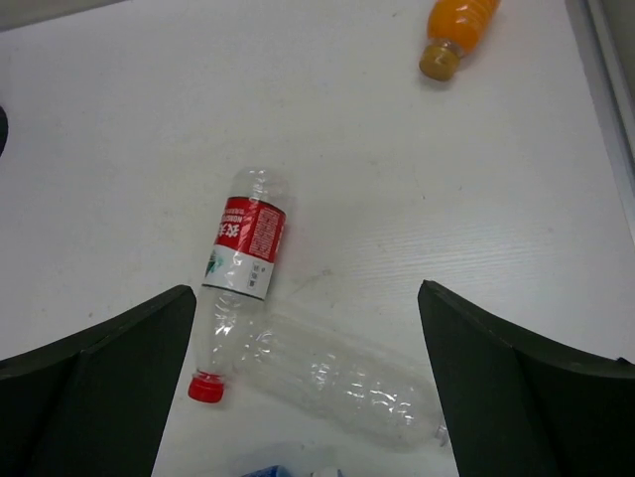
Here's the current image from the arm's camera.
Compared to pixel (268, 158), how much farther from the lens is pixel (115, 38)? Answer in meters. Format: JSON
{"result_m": 0.129}
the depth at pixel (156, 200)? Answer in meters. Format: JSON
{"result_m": 0.483}
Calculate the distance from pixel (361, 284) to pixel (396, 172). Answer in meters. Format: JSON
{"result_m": 0.128}
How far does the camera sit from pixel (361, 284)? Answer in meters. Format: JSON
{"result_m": 0.395}
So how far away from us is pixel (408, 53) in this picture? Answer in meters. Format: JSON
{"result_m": 0.468}
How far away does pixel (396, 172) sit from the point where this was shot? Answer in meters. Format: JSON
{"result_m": 0.424}
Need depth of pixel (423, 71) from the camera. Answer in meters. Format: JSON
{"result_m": 0.435}
